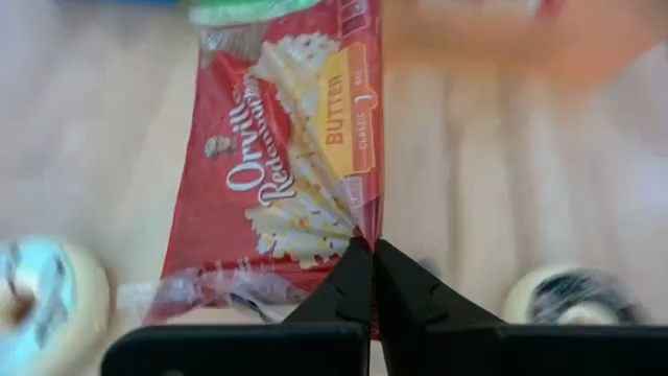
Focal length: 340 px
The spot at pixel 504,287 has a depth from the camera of 9.0 in.
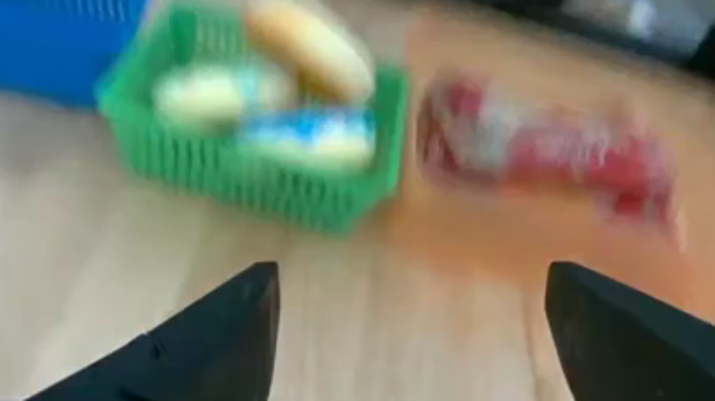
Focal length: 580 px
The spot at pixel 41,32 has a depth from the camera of 11.6 in.
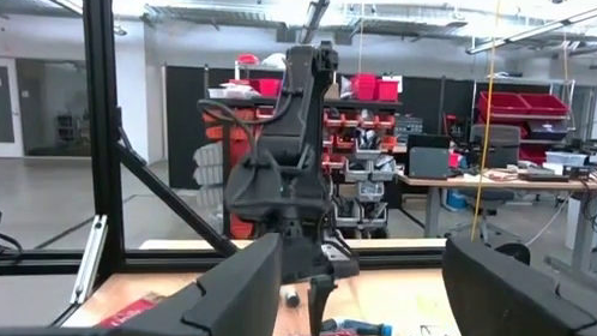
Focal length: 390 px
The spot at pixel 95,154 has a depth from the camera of 26.4 in.
